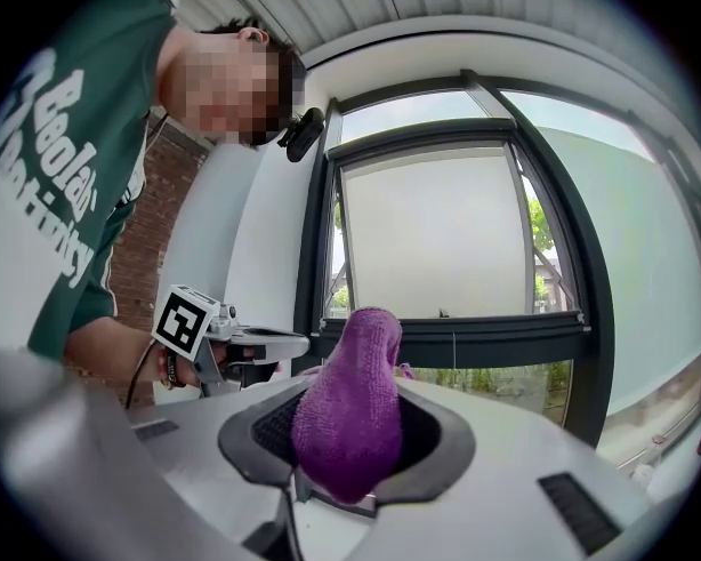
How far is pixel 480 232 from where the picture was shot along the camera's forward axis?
53.4cm

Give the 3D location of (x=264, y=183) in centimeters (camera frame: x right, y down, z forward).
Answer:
(-24.0, -27.3, 42.2)

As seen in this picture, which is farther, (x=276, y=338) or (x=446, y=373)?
(x=446, y=373)

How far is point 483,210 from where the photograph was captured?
0.530m

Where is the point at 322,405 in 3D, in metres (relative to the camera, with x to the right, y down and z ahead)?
(-0.013, 0.058, 0.069)

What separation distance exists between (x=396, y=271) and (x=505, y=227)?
0.446 metres

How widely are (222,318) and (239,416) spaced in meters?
0.203

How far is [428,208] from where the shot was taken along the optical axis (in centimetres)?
61.6

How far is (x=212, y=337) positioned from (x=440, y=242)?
68.8 cm

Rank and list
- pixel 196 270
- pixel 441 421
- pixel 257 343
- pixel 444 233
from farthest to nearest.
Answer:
pixel 444 233, pixel 196 270, pixel 257 343, pixel 441 421

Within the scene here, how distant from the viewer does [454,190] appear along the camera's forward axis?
1.887ft

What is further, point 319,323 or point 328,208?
point 328,208

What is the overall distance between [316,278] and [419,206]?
1.591ft

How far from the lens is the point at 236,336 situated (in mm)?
200

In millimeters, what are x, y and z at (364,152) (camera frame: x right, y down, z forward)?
(58, -532, 629)

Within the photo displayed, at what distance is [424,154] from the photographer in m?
0.597

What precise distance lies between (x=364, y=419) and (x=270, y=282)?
17.22 inches

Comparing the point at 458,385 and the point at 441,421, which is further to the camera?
the point at 458,385

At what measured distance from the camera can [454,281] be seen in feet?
1.855

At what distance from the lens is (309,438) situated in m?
0.060

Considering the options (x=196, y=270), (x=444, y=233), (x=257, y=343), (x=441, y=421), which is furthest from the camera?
(x=444, y=233)

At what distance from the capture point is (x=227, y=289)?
1.056 feet

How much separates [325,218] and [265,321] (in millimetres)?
395
